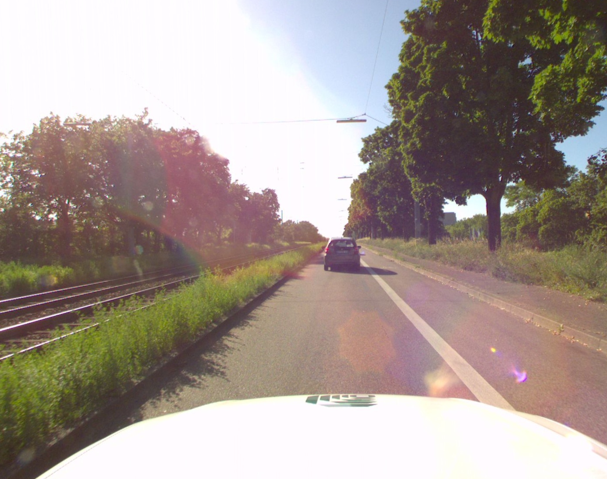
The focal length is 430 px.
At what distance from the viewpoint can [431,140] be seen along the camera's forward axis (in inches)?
652

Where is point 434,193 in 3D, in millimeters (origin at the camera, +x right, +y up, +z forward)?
(8884, 3052, 27792)

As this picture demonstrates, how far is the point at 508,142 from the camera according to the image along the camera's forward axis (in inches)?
619

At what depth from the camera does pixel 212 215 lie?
2170 inches

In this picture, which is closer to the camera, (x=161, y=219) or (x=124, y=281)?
(x=124, y=281)

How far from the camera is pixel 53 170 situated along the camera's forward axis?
33.1m

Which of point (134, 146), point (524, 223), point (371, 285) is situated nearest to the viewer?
point (371, 285)

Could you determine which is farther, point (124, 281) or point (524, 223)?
point (524, 223)

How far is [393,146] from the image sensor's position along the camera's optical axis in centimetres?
3952

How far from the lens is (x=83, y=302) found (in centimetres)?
1142

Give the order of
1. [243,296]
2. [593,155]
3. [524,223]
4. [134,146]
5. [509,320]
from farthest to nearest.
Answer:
[524,223], [134,146], [593,155], [243,296], [509,320]

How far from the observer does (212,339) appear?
647 cm

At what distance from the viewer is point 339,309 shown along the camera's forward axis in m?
8.85

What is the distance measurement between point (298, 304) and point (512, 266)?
691 cm

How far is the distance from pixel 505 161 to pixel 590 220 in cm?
426

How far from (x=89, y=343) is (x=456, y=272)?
528 inches

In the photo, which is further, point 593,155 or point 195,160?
point 195,160

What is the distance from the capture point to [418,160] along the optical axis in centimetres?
1721

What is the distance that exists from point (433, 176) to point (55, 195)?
31955 mm

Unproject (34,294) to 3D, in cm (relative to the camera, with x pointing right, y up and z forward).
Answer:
(-840, -171, 1415)

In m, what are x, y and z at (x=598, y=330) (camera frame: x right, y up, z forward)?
(4.32, -1.31, 5.91)

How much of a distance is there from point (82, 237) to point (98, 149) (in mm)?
16230

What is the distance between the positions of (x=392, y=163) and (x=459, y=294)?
96.3 feet
